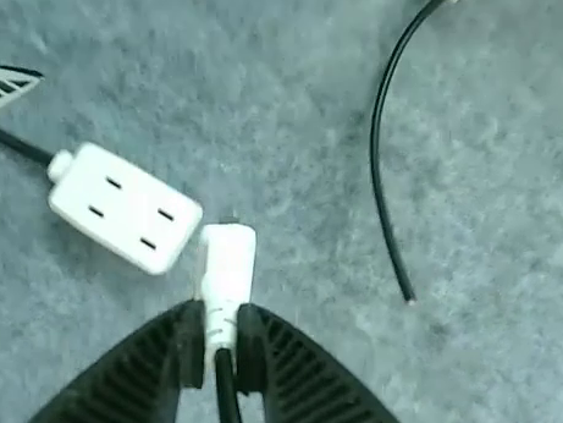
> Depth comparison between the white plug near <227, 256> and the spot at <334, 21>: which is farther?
The spot at <334, 21>.
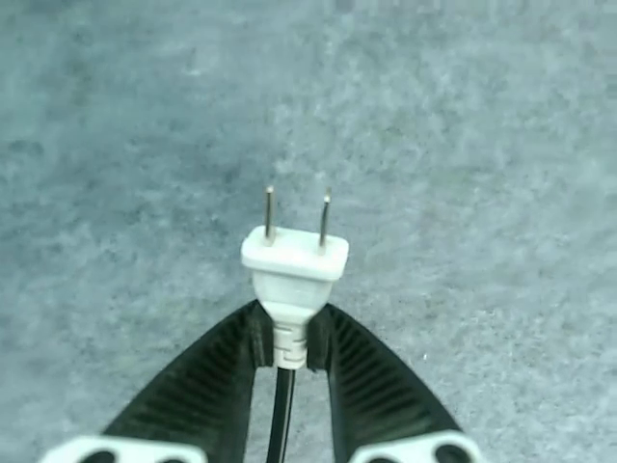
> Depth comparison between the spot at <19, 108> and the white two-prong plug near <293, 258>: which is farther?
The spot at <19, 108>.
